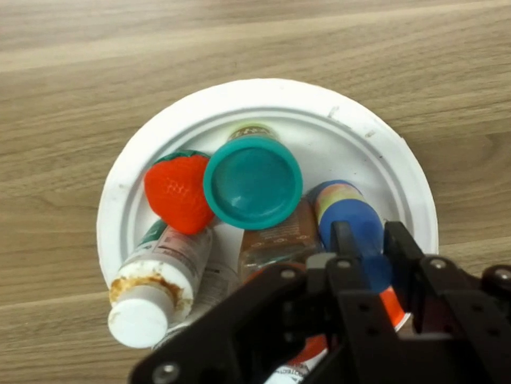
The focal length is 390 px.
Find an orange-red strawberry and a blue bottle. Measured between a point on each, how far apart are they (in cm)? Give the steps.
Orange-red strawberry: at (176, 194), depth ≈ 21.3 cm
Blue bottle: at (353, 213), depth ≈ 19.4 cm
Offset across the image ≈ 9.4 cm
Depth offset = 21.3 − 19.4 = 1.9 cm
Total distance = √(offset across the image² + depth offset²) = √(9.4² + 1.9²) = 9.6 cm
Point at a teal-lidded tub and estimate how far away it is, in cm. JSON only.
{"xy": [253, 182], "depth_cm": 20.1}
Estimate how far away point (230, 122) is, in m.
0.23
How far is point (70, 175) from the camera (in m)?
0.25
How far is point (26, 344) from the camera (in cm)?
28.9
